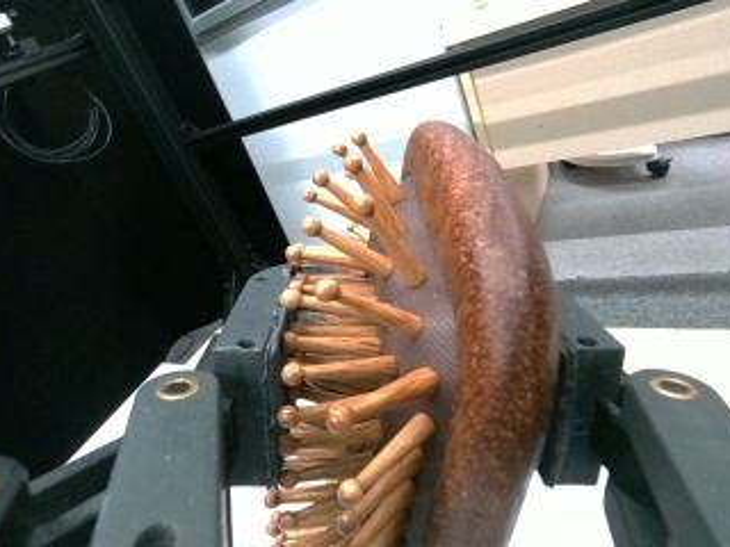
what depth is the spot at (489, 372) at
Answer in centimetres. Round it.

7

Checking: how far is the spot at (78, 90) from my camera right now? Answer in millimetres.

1274

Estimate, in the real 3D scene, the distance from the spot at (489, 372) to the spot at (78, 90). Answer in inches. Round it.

60

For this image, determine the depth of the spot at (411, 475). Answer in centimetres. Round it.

8

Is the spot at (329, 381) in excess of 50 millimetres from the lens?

Yes

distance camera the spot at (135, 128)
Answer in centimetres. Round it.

135

